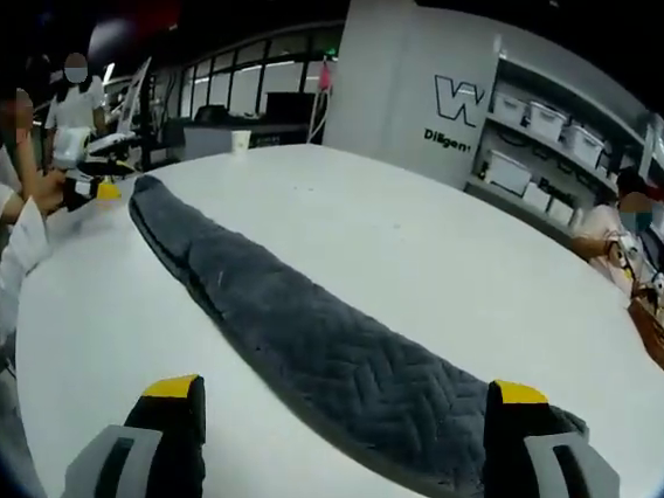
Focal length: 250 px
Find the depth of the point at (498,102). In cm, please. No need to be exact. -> 141 centimetres
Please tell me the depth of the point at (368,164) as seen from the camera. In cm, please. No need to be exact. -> 92 centimetres
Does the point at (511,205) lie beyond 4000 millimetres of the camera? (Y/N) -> N
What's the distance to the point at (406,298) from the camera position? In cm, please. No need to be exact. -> 27 centimetres
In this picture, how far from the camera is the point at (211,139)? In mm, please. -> 2240 millimetres
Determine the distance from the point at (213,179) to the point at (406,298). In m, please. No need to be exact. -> 0.52 metres
